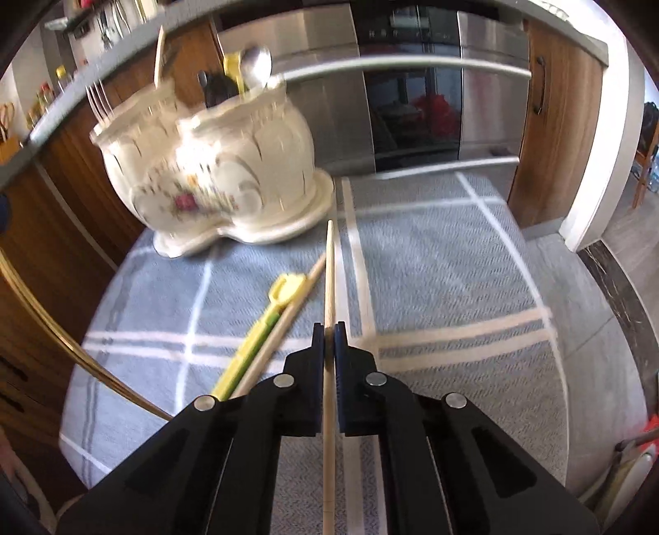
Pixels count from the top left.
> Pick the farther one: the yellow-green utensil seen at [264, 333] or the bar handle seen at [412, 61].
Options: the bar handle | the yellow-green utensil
the bar handle
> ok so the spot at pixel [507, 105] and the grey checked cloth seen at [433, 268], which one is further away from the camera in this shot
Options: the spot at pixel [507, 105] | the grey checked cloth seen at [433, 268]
the spot at pixel [507, 105]
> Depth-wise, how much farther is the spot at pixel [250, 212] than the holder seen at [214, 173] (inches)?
1.1 inches.
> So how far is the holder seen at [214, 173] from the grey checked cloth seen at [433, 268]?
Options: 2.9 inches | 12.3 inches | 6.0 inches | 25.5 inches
6.0 inches
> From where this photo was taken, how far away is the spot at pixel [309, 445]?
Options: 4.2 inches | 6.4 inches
4.2 inches
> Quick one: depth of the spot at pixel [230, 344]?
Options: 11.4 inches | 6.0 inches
6.0 inches
